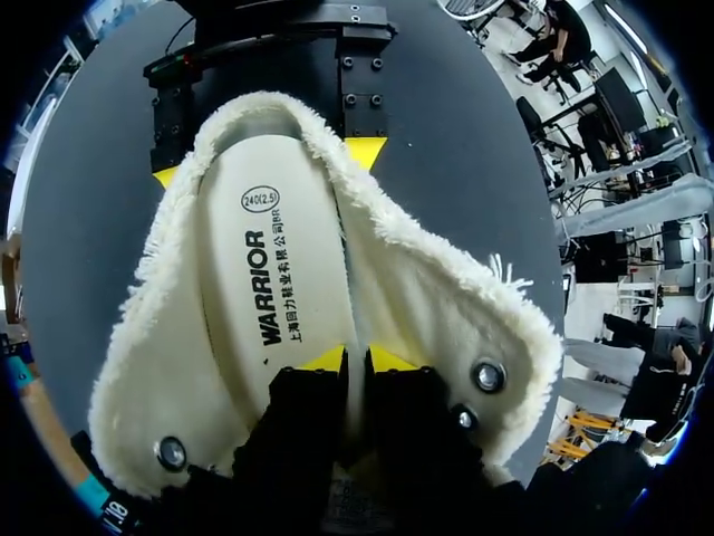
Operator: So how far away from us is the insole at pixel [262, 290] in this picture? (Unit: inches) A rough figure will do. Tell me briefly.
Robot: Measured from the camera, the insole at pixel [262, 290] is 4 inches away.
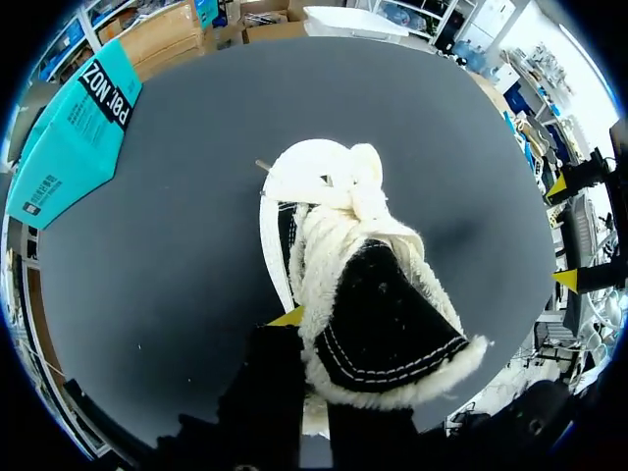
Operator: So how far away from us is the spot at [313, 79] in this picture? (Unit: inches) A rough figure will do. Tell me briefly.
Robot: Measured from the camera, the spot at [313, 79] is 10 inches away.
